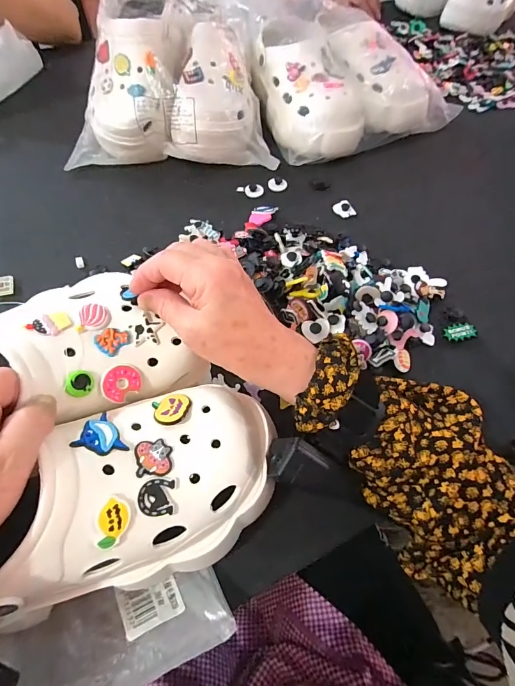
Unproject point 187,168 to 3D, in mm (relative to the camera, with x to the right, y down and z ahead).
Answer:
(-101, -252, 529)

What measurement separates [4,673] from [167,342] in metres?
0.207

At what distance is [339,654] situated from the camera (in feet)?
1.400

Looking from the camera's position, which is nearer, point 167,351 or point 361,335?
point 167,351

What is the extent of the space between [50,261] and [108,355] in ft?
0.783

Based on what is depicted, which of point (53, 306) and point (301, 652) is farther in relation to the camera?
point (301, 652)

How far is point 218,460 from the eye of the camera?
9.88 inches

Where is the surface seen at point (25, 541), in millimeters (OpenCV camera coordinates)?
(-125, 107, 198)

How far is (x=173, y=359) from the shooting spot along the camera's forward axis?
0.291m

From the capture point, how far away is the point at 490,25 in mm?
857

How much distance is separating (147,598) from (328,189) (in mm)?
522

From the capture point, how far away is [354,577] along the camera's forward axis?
0.480 meters

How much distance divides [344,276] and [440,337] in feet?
0.400

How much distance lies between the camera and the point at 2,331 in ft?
0.812

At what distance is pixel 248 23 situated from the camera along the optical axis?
59.4cm

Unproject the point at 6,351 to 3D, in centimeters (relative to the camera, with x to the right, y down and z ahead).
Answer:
(-15.9, 0.5, 23.1)

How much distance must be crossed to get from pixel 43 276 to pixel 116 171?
20.8cm

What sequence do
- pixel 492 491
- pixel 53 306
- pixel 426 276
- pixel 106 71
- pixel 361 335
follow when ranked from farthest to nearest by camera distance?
pixel 106 71, pixel 426 276, pixel 361 335, pixel 53 306, pixel 492 491

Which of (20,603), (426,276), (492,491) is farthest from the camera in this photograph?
(426,276)

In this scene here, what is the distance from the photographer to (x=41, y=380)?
23.7 centimetres

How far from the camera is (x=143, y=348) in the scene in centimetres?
27.9

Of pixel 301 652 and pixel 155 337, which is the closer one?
pixel 155 337

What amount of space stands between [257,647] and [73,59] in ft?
3.466
